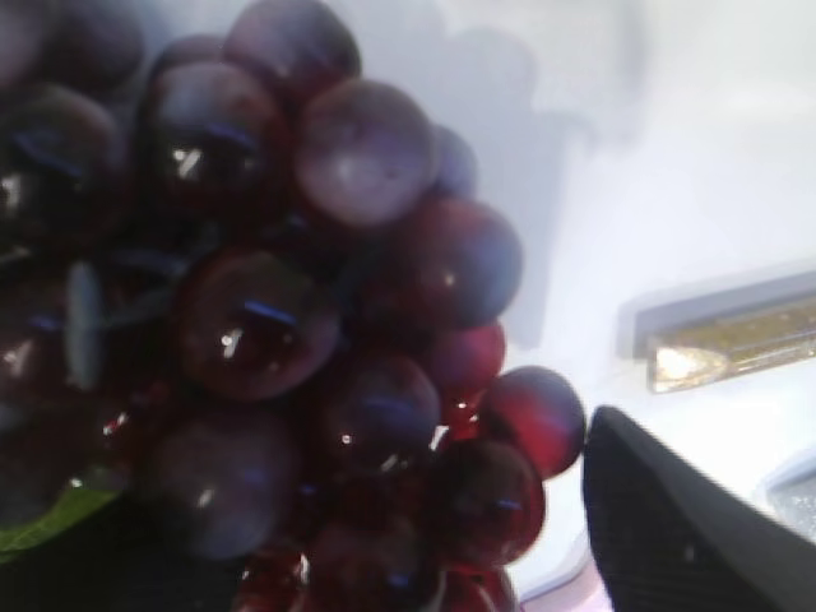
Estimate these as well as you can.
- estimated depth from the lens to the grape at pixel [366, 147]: 7.1 centimetres
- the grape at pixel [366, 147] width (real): 1.7 centimetres
